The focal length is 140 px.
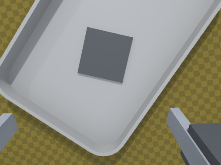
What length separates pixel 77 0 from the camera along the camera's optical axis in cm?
18.6

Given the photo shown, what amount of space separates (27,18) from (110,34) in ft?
0.333

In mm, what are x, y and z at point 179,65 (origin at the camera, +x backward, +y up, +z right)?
(-172, 21, 84)

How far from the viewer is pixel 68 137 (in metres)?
0.180

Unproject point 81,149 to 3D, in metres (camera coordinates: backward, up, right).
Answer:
(-0.205, -0.099, -0.043)

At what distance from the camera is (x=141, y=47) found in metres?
0.190

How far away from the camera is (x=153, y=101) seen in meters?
0.175

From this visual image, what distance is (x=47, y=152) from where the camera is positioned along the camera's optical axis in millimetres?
206

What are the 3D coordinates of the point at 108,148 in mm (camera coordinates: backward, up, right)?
(-189, -90, -3)

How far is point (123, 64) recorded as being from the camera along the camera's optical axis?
19.0 centimetres

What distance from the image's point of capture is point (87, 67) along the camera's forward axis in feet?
0.625

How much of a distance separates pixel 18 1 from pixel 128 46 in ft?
0.529

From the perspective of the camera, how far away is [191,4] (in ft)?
0.609

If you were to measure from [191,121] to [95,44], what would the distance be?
0.567ft

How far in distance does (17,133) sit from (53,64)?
0.116m

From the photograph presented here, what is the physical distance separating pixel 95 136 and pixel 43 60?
5.09 inches

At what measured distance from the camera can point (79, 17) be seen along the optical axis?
0.188 meters

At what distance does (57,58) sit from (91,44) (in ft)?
0.166
